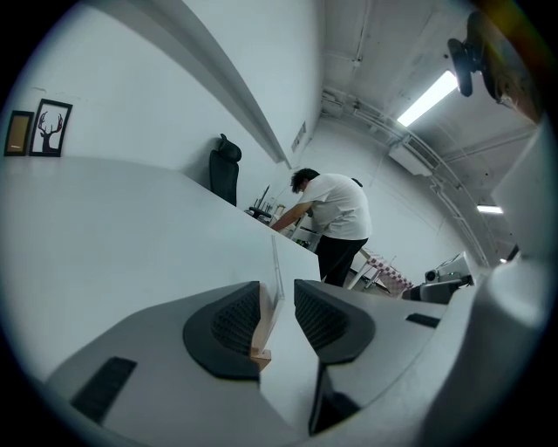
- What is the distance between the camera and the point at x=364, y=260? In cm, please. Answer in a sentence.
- The depth of the point at x=364, y=260 is 257.4 centimeters.
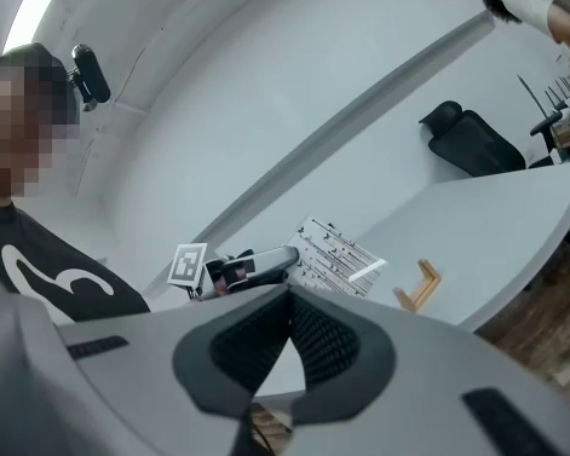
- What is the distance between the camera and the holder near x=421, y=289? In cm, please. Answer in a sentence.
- The depth of the holder near x=421, y=289 is 33.0 centimeters.
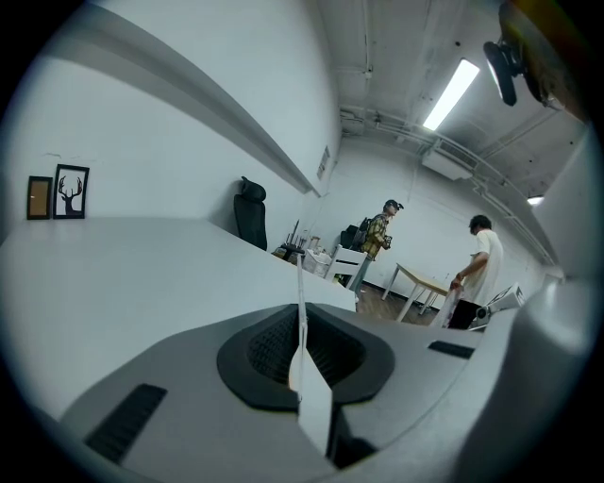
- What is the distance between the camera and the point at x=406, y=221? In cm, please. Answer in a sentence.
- The depth of the point at x=406, y=221 is 231.0 centimeters.
